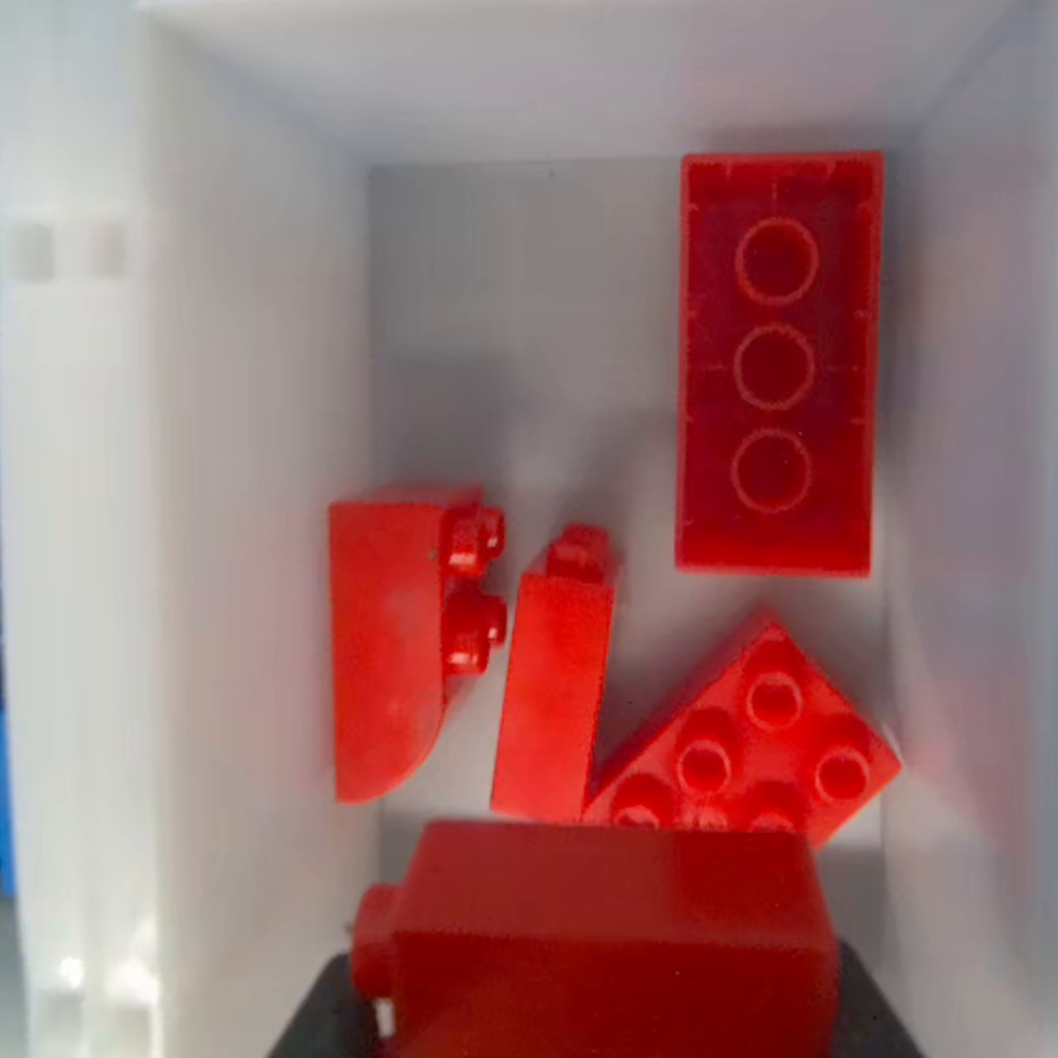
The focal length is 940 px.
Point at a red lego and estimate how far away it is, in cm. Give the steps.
Position in the image: (778, 215)
Edges: (682, 361), (875, 365)
Size in pixels = √((875 − 682)² + (365 − 361)²) = 193 px
Actual size ≈ 3.1 cm
Depth = focal length × actual size ÷ size in pixels = 940 × 3.1 ÷ 193 = 15.1 cm
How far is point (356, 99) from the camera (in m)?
0.141
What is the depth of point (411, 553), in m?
0.153
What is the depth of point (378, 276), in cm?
18.1
